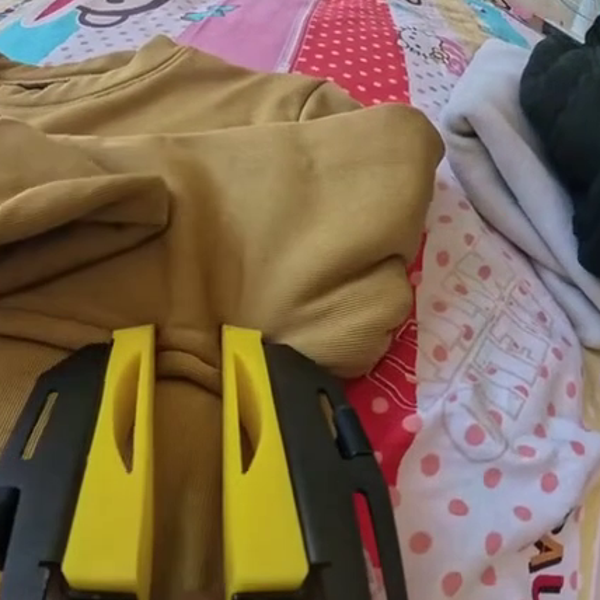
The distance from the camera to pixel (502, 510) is 0.15 m.
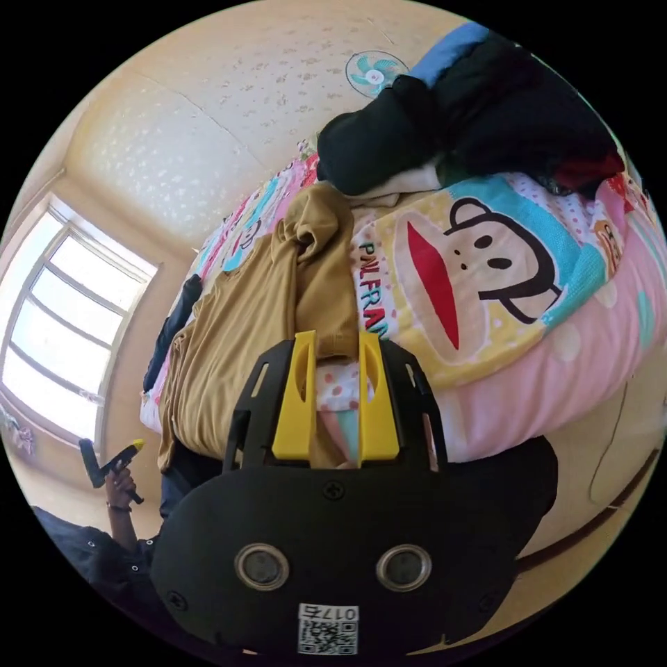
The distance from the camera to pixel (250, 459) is 0.06 m.
